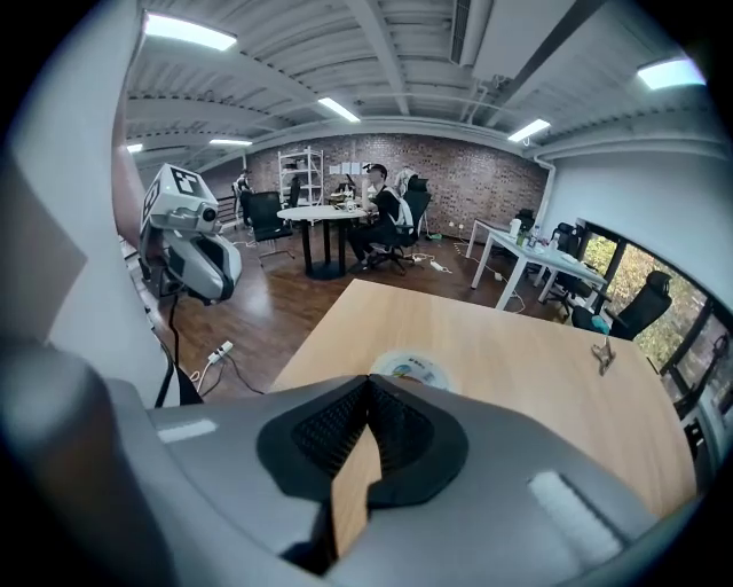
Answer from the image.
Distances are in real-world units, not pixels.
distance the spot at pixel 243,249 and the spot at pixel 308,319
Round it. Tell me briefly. Approximately 2.3m.
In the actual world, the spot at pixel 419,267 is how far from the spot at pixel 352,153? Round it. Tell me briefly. Looks like 3.3m.
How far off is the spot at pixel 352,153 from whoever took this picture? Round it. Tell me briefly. Looks like 3.4m.
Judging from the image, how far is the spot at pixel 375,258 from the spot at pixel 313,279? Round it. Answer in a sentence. My estimate is 0.8m.
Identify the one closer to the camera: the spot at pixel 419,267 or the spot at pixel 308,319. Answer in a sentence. The spot at pixel 308,319 is the nearer one.
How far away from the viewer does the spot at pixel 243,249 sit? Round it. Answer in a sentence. That's 2.6m.
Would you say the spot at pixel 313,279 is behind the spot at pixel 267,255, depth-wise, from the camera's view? No
